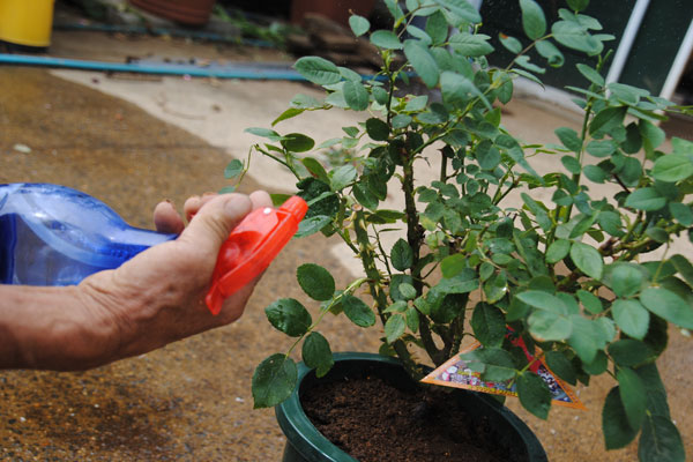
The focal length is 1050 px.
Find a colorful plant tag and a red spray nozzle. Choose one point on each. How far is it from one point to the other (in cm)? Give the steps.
Colorful plant tag: at (476, 384), depth ≈ 75.9 cm
Red spray nozzle: at (253, 248), depth ≈ 69.8 cm
Offset across the image ≈ 18.5 cm
Depth offset = 75.9 − 69.8 = 6.1 cm
Total distance = √(offset across the image² + depth offset²) = √(18.5² + 6.1²) = 19.5 cm
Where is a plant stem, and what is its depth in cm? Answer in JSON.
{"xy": [380, 292], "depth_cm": 83.5}
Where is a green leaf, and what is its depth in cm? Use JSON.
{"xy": [632, 396], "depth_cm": 61.7}
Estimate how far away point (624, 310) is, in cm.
61.9
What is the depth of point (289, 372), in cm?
75.1
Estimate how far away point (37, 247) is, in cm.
79.1
